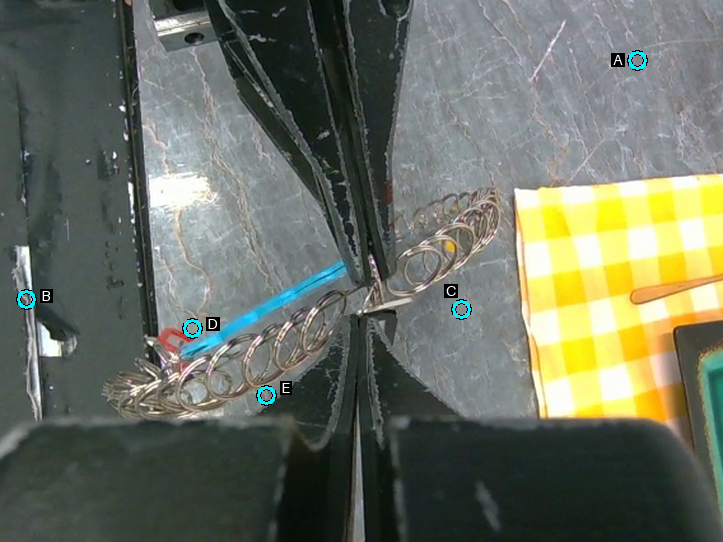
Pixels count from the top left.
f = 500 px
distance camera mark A 41.4 cm
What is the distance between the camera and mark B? 29.2 cm
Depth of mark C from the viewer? 35.7 cm
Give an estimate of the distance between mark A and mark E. 40.4 cm
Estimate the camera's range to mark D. 31.6 cm
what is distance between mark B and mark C 27.7 cm
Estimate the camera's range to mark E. 32.2 cm
